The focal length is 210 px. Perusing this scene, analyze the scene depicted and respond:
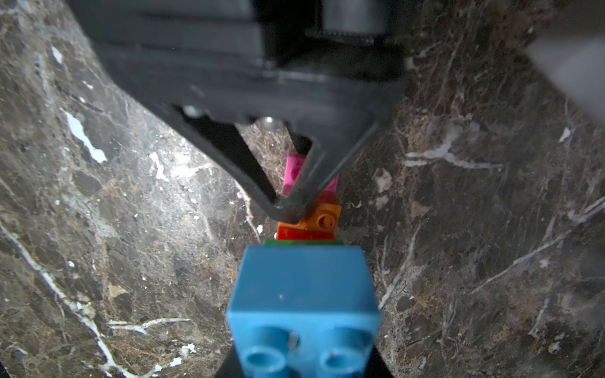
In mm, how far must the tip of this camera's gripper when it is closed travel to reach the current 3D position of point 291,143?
92

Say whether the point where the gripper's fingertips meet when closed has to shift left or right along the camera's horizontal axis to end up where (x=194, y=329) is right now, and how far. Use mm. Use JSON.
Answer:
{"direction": "left", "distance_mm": 44}

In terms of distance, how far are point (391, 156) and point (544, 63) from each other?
3.92 inches

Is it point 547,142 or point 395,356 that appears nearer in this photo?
point 547,142

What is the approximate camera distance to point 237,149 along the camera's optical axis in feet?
0.251

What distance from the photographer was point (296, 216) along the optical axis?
0.316 feet

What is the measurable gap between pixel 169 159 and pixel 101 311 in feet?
0.483

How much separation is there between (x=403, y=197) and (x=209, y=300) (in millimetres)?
174

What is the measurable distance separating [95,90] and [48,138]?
45mm

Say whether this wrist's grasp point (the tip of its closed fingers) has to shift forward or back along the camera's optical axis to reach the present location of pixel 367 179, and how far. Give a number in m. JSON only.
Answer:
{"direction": "forward", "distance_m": 0.052}

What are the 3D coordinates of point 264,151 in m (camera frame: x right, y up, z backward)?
(-0.023, 0.026, -0.138)

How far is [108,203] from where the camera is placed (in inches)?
5.80

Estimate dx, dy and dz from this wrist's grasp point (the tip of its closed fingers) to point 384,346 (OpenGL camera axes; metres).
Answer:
(0.082, -0.087, -0.110)

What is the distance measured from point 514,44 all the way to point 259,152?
0.530ft

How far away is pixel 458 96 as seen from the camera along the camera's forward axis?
0.131 metres

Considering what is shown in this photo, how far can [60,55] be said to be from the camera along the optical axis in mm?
117

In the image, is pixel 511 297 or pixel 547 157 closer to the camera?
pixel 547 157

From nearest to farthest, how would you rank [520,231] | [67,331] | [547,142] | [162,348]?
[162,348], [547,142], [520,231], [67,331]

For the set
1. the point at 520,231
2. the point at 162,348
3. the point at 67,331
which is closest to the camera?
the point at 162,348

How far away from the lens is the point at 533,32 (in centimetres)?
12.1

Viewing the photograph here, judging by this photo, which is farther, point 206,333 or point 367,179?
point 206,333

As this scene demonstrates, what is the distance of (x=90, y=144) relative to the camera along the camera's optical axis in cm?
13.3

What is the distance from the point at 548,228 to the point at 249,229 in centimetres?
23.2

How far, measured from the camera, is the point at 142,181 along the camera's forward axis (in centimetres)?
14.3

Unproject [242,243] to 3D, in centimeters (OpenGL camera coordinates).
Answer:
(-4.3, -3.5, -16.2)

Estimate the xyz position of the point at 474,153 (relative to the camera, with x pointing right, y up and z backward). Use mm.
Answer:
(119, 26, -144)

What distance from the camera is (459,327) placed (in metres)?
0.199
